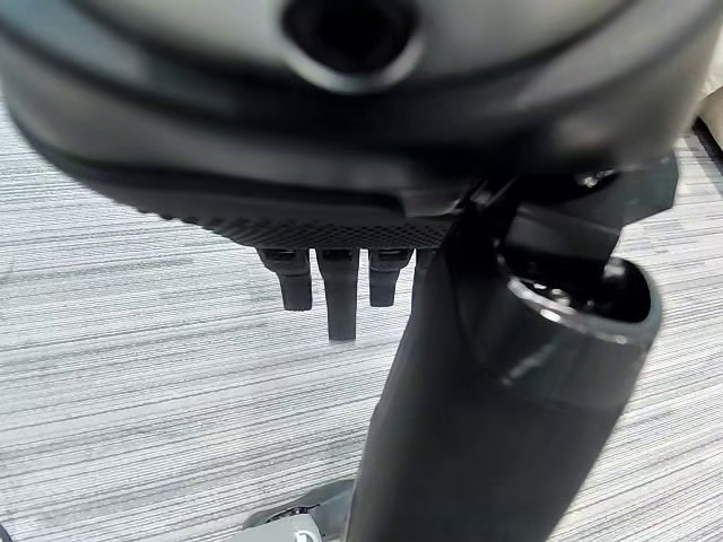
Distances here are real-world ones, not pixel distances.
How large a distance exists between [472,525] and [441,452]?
0.02 m

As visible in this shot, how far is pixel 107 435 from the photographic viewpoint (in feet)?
1.77

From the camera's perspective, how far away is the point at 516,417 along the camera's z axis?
0.06 metres

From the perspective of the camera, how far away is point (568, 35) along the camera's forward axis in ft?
0.14

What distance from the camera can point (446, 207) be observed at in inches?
2.62

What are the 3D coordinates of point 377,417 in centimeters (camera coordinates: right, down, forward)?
(0.0, 3.5, 9.0)

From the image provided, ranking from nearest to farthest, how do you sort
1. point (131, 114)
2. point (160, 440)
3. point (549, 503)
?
point (131, 114) → point (549, 503) → point (160, 440)

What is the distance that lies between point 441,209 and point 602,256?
3.0 centimetres

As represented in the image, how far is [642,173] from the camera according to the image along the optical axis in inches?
2.32

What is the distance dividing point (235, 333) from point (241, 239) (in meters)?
0.59

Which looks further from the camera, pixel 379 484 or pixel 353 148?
pixel 379 484

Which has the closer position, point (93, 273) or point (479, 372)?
point (479, 372)

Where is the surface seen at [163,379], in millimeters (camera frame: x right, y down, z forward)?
(-363, 161, 579)

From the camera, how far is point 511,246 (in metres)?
0.06

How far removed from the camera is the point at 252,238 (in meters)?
0.09

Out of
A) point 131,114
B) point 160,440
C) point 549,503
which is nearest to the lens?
point 131,114

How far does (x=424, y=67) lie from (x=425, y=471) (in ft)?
0.25

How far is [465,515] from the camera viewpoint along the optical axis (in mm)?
76

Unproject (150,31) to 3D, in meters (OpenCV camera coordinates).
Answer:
(-0.027, -0.030, 0.040)

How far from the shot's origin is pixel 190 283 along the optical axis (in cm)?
63.9

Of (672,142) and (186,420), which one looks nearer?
(672,142)

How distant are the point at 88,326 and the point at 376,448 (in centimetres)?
70.1

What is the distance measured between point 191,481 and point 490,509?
0.62 meters
